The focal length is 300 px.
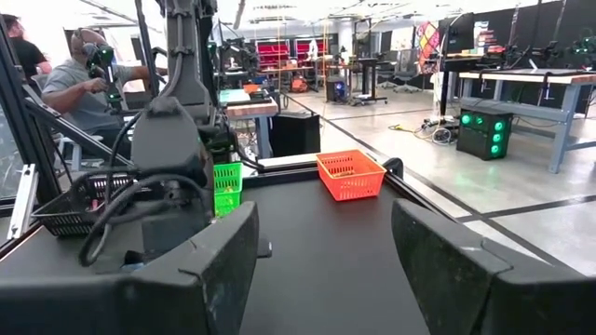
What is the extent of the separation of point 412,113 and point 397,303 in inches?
187.91

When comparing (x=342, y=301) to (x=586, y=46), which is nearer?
(x=342, y=301)

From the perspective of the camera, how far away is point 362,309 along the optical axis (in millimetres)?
338

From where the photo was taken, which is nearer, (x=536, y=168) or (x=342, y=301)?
(x=342, y=301)

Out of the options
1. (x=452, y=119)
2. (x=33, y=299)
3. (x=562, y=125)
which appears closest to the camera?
(x=33, y=299)

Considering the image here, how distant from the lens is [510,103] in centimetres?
302.3

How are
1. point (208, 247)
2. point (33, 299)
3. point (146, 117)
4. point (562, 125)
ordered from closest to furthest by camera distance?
point (33, 299) < point (208, 247) < point (146, 117) < point (562, 125)

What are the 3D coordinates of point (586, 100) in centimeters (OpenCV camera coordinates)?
(267.4, -59.3, 275.1)

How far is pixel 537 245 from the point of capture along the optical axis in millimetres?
1677

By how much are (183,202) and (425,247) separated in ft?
0.801

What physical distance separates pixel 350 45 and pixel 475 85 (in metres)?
2.307

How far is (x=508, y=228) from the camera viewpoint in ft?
6.067

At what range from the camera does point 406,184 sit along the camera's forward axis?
1.985 feet

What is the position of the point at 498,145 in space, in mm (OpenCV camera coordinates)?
(1984, -183, 2929)

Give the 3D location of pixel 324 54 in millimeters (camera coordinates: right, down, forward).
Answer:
(455, -1811, 4945)

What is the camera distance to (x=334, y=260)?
425 mm

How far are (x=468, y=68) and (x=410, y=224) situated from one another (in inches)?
147.07

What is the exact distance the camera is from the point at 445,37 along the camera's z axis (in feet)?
10.830

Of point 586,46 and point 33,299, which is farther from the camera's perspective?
point 586,46

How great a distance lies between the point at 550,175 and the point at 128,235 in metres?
3.163

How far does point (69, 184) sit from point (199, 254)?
755 millimetres

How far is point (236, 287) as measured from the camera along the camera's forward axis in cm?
7.9

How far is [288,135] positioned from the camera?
277.9cm
